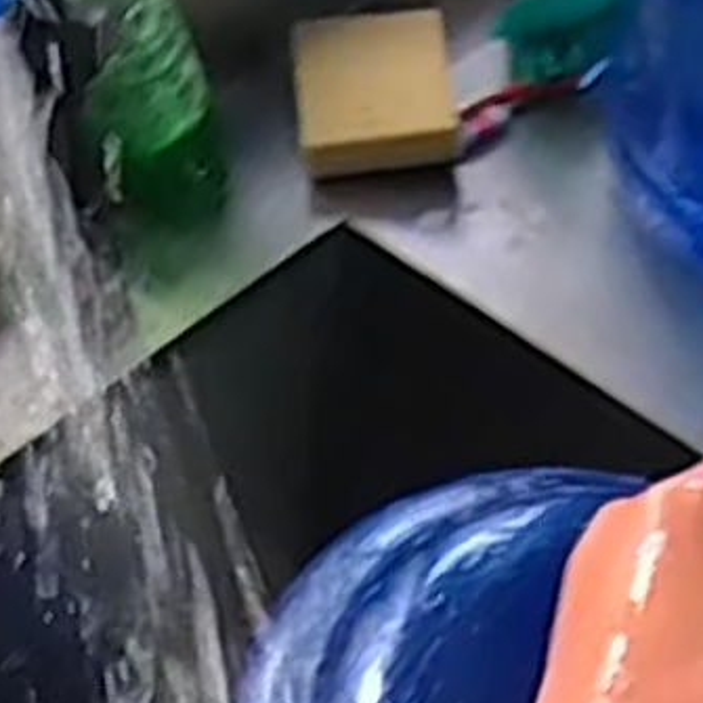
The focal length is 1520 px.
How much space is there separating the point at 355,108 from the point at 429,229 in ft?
0.23

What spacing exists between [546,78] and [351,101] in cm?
10.1

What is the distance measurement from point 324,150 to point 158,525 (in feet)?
1.24

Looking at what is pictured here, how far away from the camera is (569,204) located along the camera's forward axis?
2.502ft

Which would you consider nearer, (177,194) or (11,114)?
(11,114)

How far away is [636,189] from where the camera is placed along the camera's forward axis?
671 millimetres

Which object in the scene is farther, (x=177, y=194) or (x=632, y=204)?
(x=177, y=194)

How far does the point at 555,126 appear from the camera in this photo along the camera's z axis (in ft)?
2.54

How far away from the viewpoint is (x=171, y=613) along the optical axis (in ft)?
1.32

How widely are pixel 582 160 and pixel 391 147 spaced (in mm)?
105

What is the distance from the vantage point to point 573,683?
1.177ft

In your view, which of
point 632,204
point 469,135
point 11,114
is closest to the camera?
point 11,114

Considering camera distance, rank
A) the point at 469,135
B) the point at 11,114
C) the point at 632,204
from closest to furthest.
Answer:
1. the point at 11,114
2. the point at 632,204
3. the point at 469,135

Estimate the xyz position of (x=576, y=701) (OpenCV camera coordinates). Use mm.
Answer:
(53, 83, 355)

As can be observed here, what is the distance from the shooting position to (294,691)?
1.461ft

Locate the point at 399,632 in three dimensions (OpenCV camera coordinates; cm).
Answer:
(1.4, 8.2, 44.0)

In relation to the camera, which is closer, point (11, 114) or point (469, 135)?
point (11, 114)

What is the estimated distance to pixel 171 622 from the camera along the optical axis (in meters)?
0.40

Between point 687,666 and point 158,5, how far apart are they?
41.9 centimetres

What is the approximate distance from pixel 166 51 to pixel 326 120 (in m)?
0.10

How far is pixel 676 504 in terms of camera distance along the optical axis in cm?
36.9

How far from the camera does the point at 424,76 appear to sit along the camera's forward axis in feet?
2.49

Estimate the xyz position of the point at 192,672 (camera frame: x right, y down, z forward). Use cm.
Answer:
(-4.3, 8.7, 41.5)
